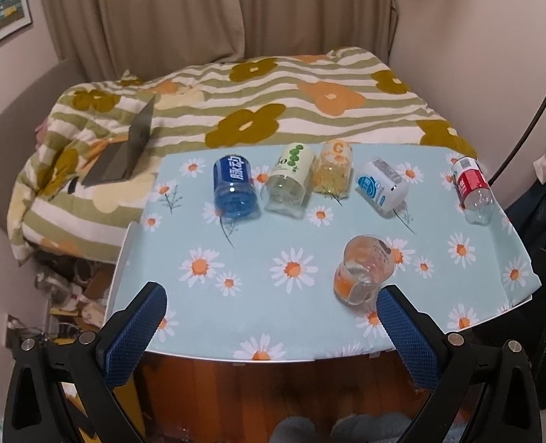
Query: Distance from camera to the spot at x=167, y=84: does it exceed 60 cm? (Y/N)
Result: Y.
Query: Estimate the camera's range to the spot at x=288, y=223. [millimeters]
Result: 385
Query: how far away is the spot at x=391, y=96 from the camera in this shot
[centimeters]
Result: 93.6
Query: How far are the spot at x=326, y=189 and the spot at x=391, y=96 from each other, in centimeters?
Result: 86.6
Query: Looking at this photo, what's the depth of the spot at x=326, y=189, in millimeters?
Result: 407
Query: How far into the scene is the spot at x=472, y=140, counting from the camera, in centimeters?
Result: 79.5
